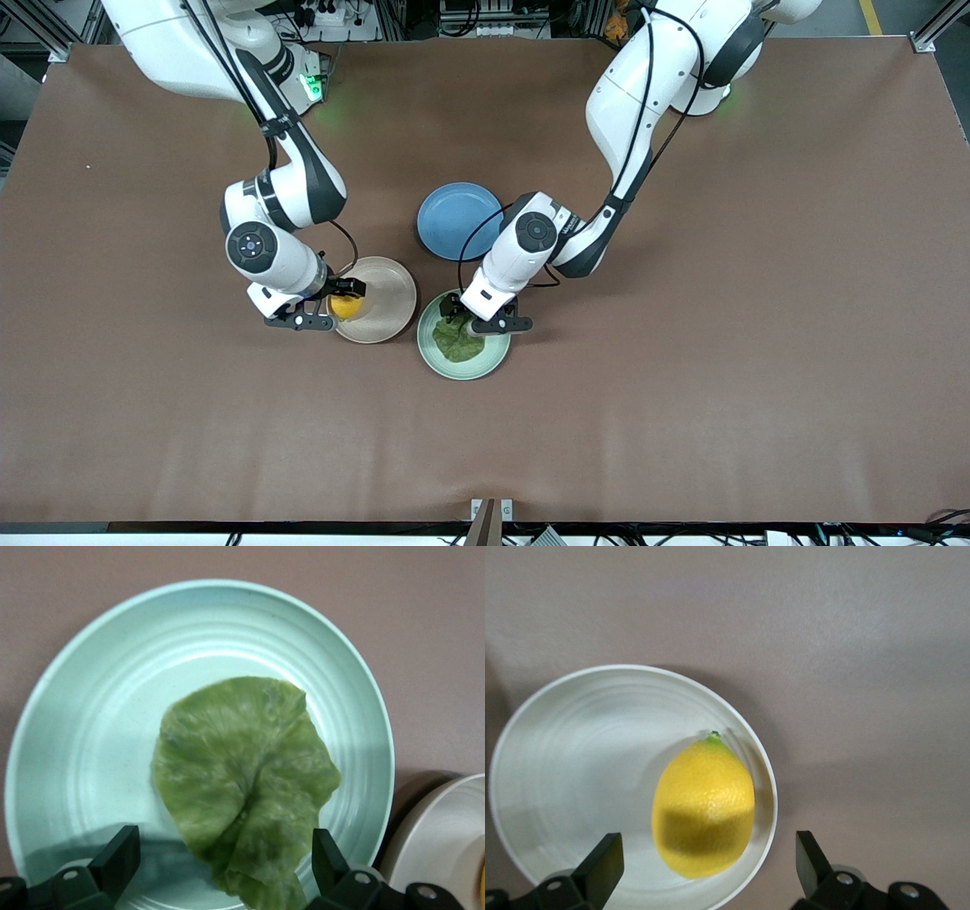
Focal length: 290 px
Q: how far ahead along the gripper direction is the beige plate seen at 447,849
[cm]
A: 6.8
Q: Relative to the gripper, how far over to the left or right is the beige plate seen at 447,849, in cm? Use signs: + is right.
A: 17.4
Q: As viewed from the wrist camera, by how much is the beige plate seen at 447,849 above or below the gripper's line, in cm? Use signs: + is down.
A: 4.0
